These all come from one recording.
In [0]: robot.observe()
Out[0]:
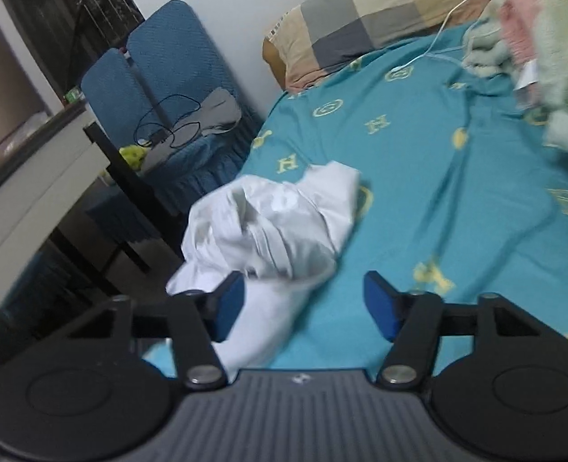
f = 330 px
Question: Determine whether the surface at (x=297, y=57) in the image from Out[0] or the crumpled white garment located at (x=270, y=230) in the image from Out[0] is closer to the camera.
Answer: the crumpled white garment located at (x=270, y=230) in the image from Out[0]

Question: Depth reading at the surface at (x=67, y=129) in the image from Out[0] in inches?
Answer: 26.9 inches

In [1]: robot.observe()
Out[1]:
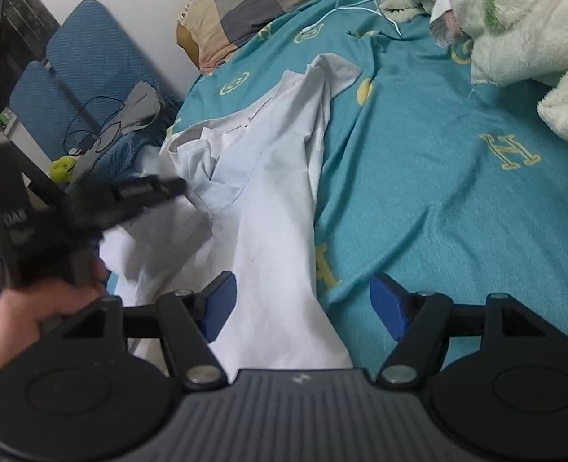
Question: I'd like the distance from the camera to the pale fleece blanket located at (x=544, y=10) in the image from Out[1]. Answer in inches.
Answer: 4.2 inches

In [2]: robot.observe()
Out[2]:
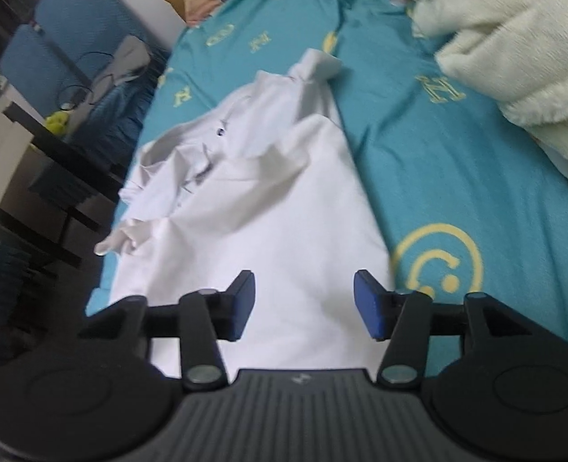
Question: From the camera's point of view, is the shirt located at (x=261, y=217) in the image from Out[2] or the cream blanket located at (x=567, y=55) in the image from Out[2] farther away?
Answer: the shirt

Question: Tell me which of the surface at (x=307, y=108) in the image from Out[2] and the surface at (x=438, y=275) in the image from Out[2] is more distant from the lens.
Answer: the surface at (x=307, y=108) in the image from Out[2]

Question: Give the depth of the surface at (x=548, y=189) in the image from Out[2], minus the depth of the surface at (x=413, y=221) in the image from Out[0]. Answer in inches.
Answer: -5.9 inches

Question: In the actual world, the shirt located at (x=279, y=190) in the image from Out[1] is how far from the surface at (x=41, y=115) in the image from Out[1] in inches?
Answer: 57.1 inches

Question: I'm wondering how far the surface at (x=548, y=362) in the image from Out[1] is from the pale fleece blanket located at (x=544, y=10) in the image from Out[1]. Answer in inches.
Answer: 7.0 inches

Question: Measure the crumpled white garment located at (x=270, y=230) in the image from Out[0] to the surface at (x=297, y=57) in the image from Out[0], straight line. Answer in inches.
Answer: 31.7 inches

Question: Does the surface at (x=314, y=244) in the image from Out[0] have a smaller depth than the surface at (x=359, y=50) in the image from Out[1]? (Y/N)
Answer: Y

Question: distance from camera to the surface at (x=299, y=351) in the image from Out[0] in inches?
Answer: 12.7 inches

